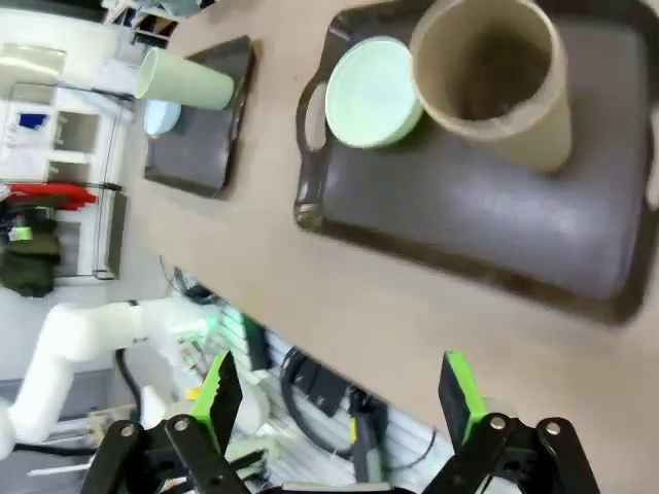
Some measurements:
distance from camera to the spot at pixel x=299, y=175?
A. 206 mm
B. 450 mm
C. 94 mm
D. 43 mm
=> B
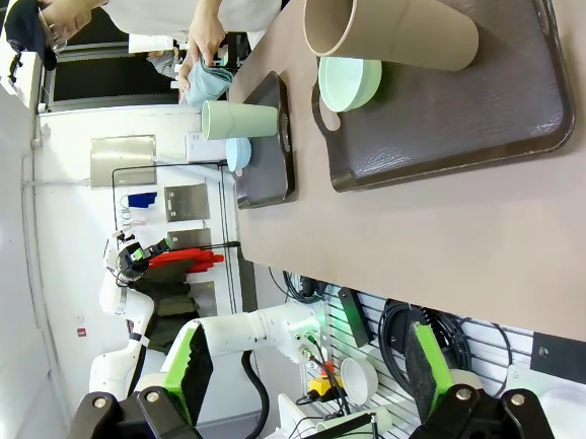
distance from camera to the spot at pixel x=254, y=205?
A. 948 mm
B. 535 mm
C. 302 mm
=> A
